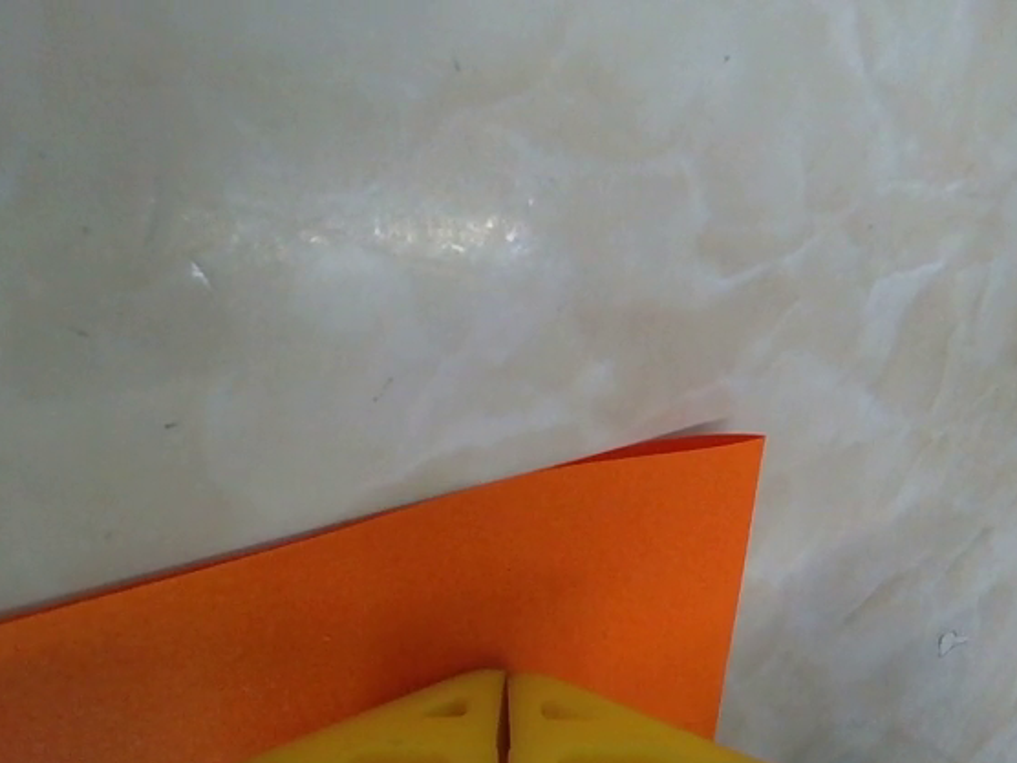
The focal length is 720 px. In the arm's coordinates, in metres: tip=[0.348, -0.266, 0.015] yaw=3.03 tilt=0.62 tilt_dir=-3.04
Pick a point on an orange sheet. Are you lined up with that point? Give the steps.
Orange sheet: at (81, 718)
Where the gripper would land, going straight down: (501, 704)
Error right in the image ≈ -0.045 m
Error up in the image ≈ 0.019 m
Image right, in the arm's axes = (cos(yaw), sin(yaw)) = (cos(3.03), sin(3.03)) = (-0.994, 0.111)
Image up, in the arm's axes = (-sin(yaw), cos(yaw)) = (-0.111, -0.994)
Move = error right × image right + error up × image up = -0.045 × (-0.994, 0.111) + 0.019 × (-0.111, -0.994) = (0.043, -0.024) m
Target = tip + move = (0.348, -0.266) + (0.043, -0.024) = (0.391, -0.290) m
Length of the move = √(0.043² + (-0.024)²) = 0.049 m
Lined up (within 0.02 m)? 0.049 ≥ 0.02, so no
